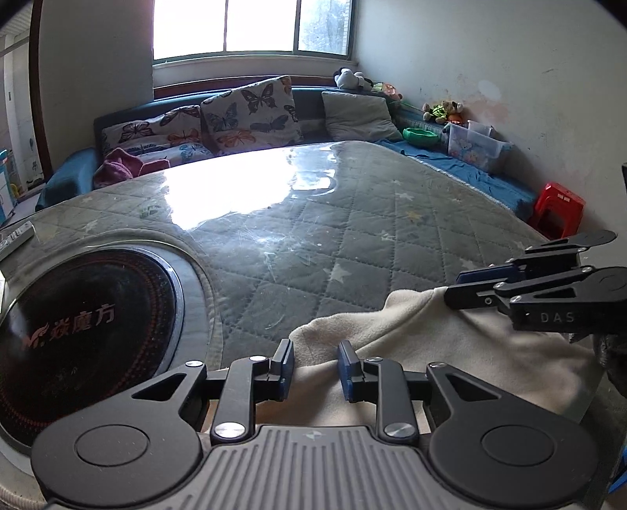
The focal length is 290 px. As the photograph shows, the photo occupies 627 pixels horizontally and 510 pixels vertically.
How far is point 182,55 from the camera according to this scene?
176.1cm

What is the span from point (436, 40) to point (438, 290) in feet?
8.690

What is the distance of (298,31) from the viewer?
2.113m

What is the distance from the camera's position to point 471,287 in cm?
18.7

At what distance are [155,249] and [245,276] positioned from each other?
0.379 feet

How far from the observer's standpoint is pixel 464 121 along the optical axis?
184.0cm

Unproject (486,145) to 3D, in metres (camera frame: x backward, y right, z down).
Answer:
(-1.569, 1.150, -0.887)

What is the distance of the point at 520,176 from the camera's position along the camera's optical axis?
1.635 metres

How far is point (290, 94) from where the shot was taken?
65.77 inches

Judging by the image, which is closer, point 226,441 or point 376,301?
point 226,441

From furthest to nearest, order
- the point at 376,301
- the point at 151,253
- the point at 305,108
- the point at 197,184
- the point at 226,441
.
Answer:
1. the point at 305,108
2. the point at 197,184
3. the point at 151,253
4. the point at 376,301
5. the point at 226,441

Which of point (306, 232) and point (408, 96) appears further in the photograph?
point (408, 96)

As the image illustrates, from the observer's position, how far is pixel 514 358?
0.546 ft

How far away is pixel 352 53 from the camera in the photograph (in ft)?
8.157

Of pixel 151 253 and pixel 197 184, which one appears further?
pixel 197 184

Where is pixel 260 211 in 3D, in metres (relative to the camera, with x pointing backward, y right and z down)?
(-0.336, -0.066, -0.078)

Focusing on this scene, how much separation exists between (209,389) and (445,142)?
7.524 feet

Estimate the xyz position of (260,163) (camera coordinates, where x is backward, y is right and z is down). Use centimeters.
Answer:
(-47.4, -9.7, -19.8)

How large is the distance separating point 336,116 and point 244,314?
2108 mm

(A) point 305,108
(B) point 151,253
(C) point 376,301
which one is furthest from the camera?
(A) point 305,108

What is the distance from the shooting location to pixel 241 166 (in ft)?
1.507

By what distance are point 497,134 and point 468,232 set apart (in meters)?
2.021

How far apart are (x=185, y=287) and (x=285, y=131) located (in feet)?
5.873
